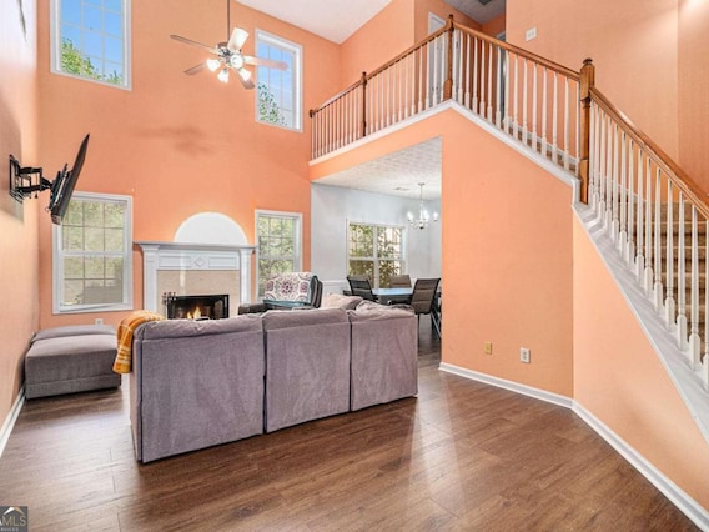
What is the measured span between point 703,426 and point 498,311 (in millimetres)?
2116

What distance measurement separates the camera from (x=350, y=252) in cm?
792

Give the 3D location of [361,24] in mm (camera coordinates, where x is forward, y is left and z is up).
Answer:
(7221, -125, 4536)

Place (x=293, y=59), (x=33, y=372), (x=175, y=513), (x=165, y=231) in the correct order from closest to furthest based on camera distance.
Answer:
(x=175, y=513)
(x=33, y=372)
(x=165, y=231)
(x=293, y=59)

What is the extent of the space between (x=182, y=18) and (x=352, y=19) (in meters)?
2.94

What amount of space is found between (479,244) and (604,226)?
49.5 inches

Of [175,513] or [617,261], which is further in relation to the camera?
[617,261]

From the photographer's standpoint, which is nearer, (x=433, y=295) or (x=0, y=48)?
(x=0, y=48)

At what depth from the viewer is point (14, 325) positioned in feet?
10.3

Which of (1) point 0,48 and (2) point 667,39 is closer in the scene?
(1) point 0,48

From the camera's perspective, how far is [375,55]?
7068 millimetres

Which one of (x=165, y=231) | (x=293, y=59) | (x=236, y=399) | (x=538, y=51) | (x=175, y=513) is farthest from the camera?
(x=293, y=59)

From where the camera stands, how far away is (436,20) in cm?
664

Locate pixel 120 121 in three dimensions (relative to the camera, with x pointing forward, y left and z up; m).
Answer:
(5.47, 3.36, 2.07)

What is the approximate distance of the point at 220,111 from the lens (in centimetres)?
633

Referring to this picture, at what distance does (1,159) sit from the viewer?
104 inches

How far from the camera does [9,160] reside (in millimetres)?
2844

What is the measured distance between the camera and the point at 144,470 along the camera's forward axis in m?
2.29

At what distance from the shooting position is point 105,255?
5.41m

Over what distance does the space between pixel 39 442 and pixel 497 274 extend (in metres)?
4.03

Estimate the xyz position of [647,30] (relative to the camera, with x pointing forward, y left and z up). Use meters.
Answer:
(4.07, -3.07, 2.47)

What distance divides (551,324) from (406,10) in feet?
18.7

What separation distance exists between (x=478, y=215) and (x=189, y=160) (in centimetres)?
450
